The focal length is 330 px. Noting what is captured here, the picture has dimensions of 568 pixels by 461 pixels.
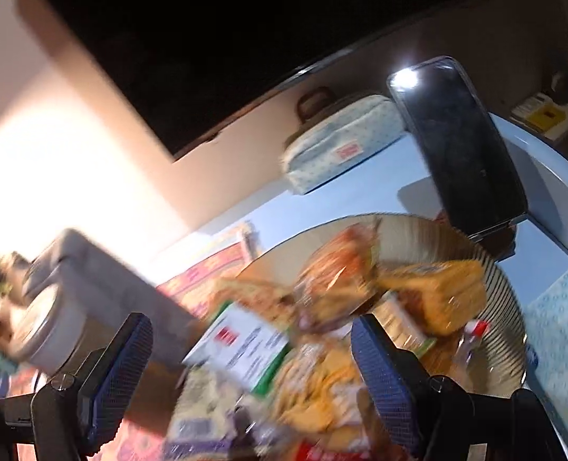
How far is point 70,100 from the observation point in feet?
1.351

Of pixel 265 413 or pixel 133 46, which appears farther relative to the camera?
pixel 133 46

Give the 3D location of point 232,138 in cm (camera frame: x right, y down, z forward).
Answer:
(-8.3, -15.3, 51.5)

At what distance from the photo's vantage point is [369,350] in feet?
0.322

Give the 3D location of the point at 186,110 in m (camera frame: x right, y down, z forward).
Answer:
(-0.121, -0.154, 0.379)

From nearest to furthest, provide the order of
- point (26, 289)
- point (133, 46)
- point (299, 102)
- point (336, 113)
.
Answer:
point (26, 289) → point (133, 46) → point (336, 113) → point (299, 102)

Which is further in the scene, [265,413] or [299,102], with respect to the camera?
[299,102]

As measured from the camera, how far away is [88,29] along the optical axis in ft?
0.945

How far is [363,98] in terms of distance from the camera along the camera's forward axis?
442mm

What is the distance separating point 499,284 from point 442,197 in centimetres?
9.1

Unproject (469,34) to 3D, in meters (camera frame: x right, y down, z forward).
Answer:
(0.371, -0.372, 0.465)

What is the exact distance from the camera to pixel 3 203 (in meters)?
0.463

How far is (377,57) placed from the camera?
47.1 centimetres

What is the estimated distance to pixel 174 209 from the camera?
56.6cm

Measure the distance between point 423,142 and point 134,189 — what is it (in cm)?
47.3

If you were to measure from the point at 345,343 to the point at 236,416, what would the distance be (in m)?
0.089

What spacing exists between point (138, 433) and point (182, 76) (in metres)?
0.439

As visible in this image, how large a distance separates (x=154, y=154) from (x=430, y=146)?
42.7 centimetres

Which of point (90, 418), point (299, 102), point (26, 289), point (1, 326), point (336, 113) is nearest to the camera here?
point (90, 418)

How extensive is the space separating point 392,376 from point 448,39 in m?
0.617

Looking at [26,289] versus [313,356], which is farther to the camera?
[26,289]

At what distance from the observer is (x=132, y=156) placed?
0.493 meters

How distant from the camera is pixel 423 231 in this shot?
0.252 metres
